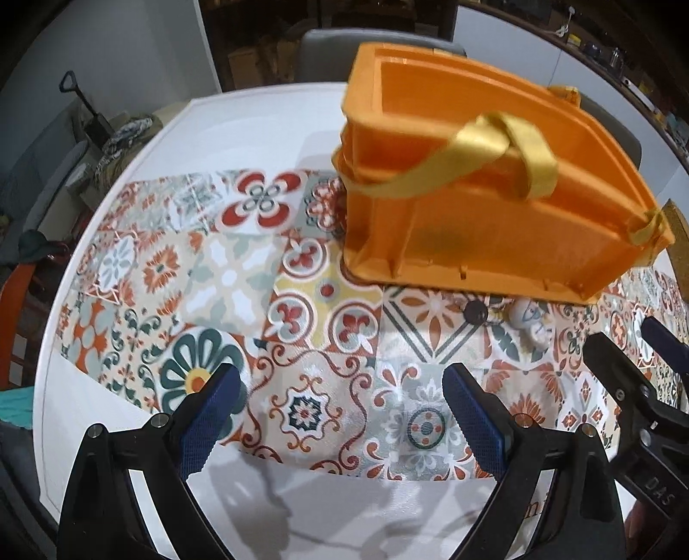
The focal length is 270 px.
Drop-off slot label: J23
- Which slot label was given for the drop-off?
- The drop-off slot label is J23.
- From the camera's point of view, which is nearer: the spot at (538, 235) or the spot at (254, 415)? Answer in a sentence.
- From the camera's viewpoint, the closer of the spot at (538, 235) and the spot at (254, 415) is the spot at (538, 235).
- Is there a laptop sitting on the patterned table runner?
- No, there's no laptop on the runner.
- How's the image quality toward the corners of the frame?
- The corners are dark and the view is bowed like a wide-angle lens.
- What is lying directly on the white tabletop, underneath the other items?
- A colourful tile-patterned runner is lying on the white tabletop.
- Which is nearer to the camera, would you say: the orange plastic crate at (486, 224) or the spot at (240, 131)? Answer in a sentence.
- Comparing how far the orange plastic crate at (486, 224) and the spot at (240, 131) are from the camera, the nearer is the orange plastic crate at (486, 224).
